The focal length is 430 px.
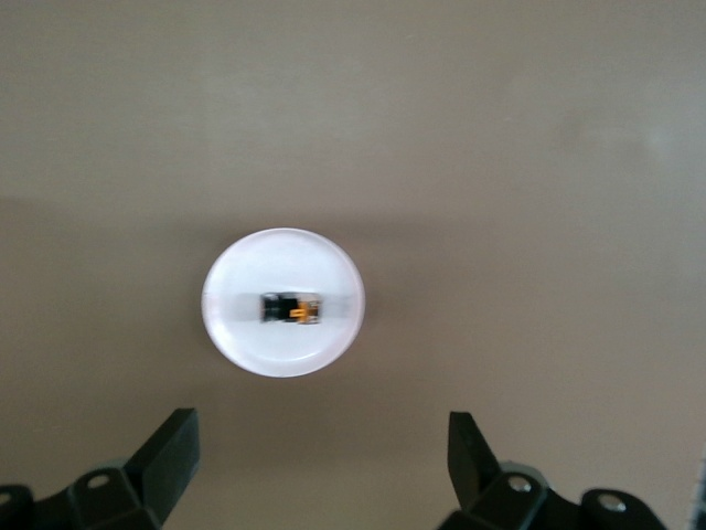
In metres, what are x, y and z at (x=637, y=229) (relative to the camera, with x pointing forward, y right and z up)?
(0.570, 0.379, 0.051)

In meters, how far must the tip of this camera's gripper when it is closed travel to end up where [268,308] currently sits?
0.332

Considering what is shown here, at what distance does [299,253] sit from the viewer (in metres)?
0.509

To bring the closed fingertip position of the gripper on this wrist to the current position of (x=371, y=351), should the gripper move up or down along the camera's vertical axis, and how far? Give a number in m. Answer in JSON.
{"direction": "down", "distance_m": 0.050}

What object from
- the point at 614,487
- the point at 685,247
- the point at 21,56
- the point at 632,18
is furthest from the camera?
the point at 614,487

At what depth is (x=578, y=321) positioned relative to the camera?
590mm

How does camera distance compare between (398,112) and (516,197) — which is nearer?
(398,112)

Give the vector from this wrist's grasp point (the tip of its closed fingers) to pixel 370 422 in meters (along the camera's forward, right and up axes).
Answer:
(0.415, 0.030, -0.151)

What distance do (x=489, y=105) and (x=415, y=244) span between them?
0.610ft

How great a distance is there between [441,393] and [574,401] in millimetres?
206

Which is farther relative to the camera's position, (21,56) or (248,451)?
(248,451)

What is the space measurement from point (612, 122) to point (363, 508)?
619 mm

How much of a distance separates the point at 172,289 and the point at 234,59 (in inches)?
10.54

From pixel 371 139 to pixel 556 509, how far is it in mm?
444

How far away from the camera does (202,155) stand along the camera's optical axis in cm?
47.1

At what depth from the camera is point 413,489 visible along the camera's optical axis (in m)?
0.615

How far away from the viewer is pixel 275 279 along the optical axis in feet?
1.683

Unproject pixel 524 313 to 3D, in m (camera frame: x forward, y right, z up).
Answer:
(0.575, 0.228, -0.062)

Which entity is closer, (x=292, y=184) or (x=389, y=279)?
(x=292, y=184)

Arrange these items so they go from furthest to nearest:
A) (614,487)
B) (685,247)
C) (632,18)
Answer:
(614,487) > (685,247) > (632,18)

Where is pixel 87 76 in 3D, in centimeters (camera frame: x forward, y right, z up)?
(43.7, -27.7, 19.7)

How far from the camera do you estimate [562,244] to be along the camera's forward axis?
56.0cm

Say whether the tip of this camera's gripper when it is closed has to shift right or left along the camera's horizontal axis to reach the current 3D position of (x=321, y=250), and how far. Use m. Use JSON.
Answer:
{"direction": "left", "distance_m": 0.030}

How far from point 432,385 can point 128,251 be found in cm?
41.7

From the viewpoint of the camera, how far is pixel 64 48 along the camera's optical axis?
42.9 centimetres

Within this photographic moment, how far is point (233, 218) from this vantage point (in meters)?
0.492

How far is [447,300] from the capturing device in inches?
21.83
